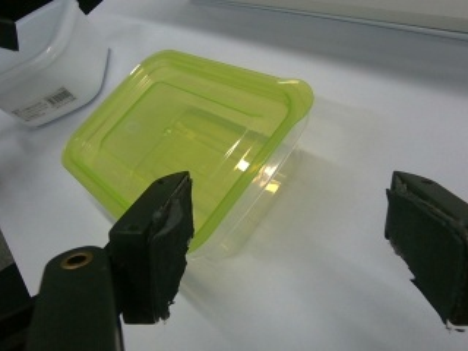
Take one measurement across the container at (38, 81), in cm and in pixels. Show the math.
True span ~ 12.6 cm
Edges: (3, 110), (89, 25)
Apparent span = sqrt((89 - 3)**2 + (110 - 25)**2) = 121 px
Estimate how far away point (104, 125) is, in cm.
22.5
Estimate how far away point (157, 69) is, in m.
0.232
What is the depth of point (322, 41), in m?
0.254
